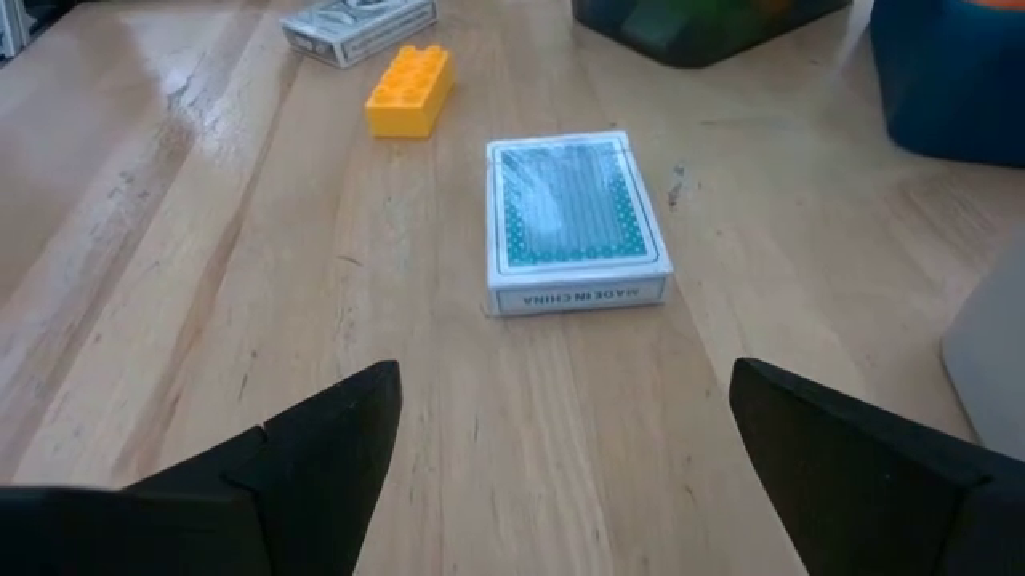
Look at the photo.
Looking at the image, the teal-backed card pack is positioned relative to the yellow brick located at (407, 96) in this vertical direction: down.
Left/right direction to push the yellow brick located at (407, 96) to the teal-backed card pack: right.
